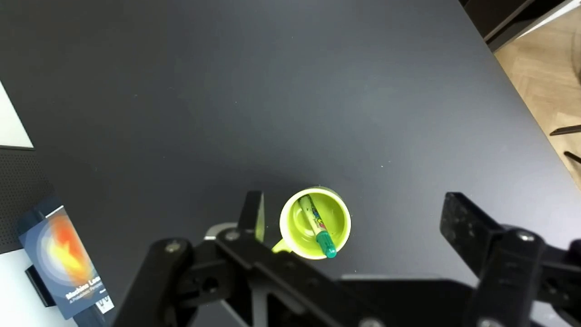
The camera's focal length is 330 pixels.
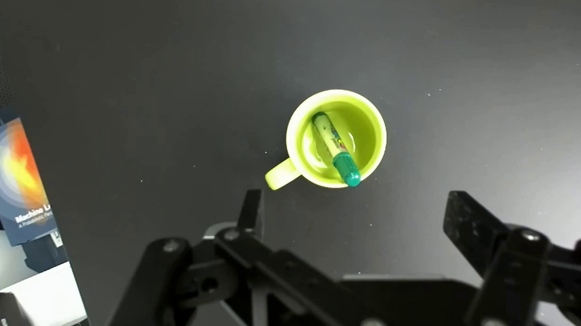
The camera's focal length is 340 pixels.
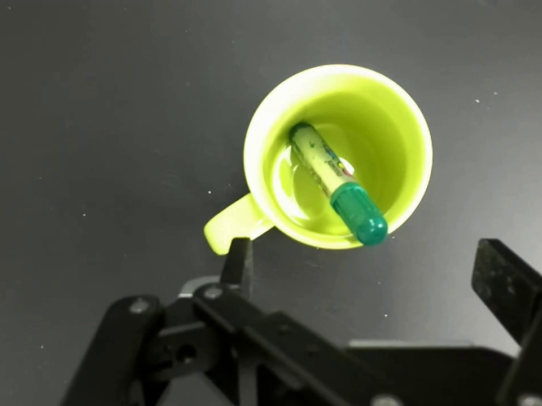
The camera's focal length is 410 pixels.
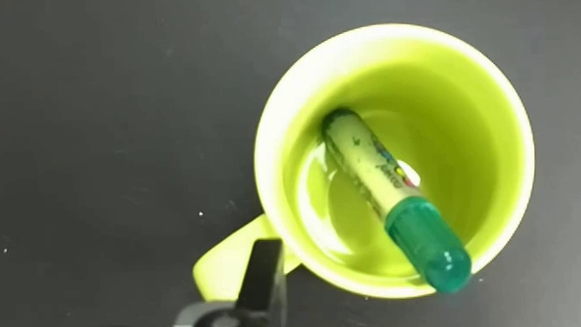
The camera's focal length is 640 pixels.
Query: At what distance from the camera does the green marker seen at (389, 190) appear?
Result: 210 mm.
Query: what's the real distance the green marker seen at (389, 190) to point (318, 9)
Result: 127 mm.
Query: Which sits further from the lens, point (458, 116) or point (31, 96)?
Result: Point (31, 96).
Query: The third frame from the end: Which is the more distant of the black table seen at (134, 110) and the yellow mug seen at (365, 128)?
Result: The black table.
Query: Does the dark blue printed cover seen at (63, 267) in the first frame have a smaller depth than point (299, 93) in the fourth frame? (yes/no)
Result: No.
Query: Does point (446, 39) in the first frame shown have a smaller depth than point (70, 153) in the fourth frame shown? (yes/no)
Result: No.
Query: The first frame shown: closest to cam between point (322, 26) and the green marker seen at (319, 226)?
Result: The green marker seen at (319, 226).
